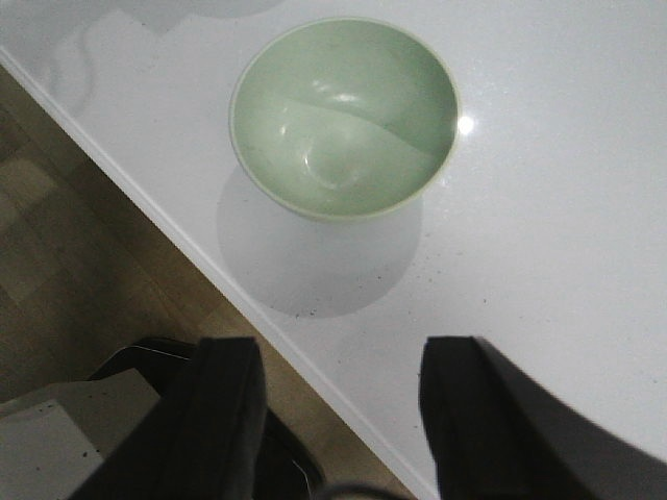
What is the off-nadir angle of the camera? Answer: About 17°.
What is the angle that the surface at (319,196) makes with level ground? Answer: About 35°.
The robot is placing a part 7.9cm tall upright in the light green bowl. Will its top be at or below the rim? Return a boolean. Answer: False
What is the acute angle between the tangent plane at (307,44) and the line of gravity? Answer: About 26°.
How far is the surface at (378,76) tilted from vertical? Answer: About 22°.
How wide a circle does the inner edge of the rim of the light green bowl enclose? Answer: About 12.2cm.
